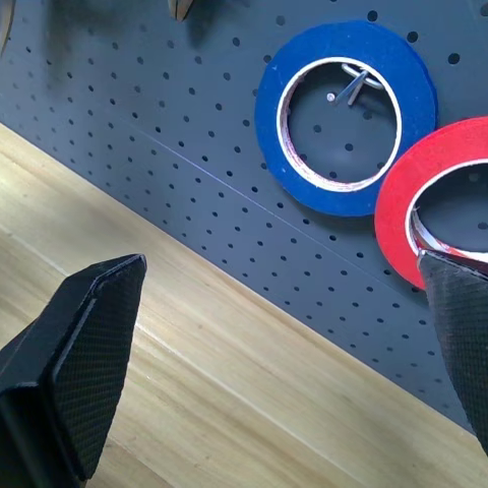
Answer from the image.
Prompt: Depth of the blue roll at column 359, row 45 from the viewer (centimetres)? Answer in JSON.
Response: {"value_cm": 19.4}

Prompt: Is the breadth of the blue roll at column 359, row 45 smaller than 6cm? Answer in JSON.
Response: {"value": false}

